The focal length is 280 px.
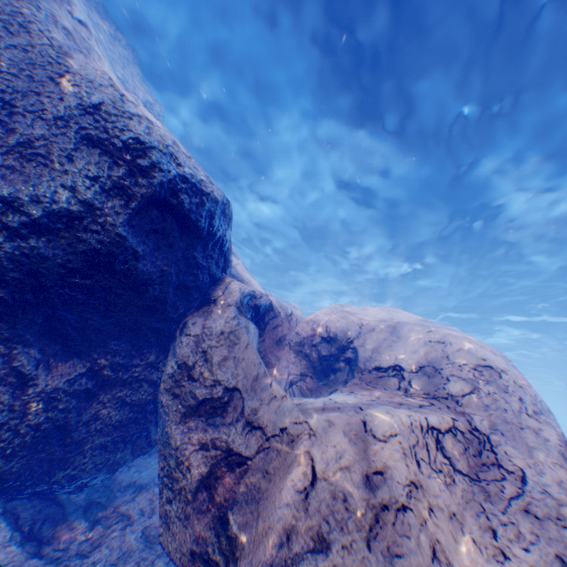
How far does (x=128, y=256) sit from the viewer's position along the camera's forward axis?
12.2ft

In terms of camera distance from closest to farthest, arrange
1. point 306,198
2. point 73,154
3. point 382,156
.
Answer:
1. point 73,154
2. point 382,156
3. point 306,198

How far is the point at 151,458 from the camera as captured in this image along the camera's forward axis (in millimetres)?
6297

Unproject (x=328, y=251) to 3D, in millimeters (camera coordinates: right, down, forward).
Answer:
(2762, -1996, 17500)

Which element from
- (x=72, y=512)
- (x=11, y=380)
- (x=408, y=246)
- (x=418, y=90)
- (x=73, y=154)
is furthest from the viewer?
(x=408, y=246)

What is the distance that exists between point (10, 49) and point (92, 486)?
668 cm

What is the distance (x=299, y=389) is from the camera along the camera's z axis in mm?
5859

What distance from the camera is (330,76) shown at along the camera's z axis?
8.30 m

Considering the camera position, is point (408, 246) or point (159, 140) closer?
point (159, 140)

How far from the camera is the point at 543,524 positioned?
2834 millimetres

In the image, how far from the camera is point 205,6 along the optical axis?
24.5 feet

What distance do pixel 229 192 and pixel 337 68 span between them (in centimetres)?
783

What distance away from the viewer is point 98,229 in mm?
3402

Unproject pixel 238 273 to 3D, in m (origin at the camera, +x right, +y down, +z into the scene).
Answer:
(-1.01, -0.23, 6.37)

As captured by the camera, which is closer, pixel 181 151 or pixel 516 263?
pixel 181 151

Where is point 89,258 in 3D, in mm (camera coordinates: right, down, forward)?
(-2386, -310, 3479)

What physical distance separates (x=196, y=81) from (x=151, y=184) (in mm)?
8024

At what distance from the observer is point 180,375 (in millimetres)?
4152

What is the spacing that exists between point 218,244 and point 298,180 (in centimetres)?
872

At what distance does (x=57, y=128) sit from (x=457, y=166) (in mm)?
11324

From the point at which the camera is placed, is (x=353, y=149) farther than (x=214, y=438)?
Yes

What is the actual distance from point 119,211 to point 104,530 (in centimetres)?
510

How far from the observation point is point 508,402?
4.16 m
